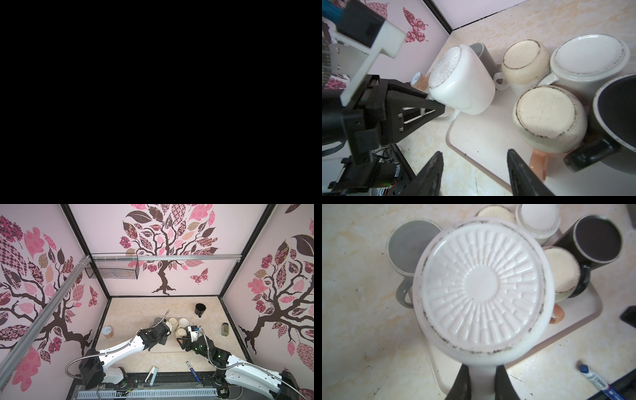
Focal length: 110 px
[request] Tell me if the tray at x=475, y=135 is nearer to the camera than 0.2m.
[reply] No
[request] Camera distance of the spot at x=517, y=101 in meters? Tell me briefly.
[reply] The spot at x=517, y=101 sits 0.167m from the camera.
[request] Length of the straight line joining the white mug at x=463, y=81 and the spot at x=515, y=64 in meters? Use a full sentence.
[reply] The distance from the white mug at x=463, y=81 to the spot at x=515, y=64 is 0.116m.
[request] Does the gap between the lens and the white mug at x=463, y=81 exceed 0.2m?
[reply] No
[request] I'd like to know which is nearer the camera: the spot at x=515, y=64 or the spot at x=374, y=145. Use a full sentence.
[reply] Of the spot at x=515, y=64 and the spot at x=374, y=145, the one in front from the camera's view is the spot at x=374, y=145.
[request] Need depth of the spot at x=487, y=80 from the camera. Give it in meters. Use a full sentence.
[reply] From the viewpoint of this photo, the spot at x=487, y=80 is 0.175m away.
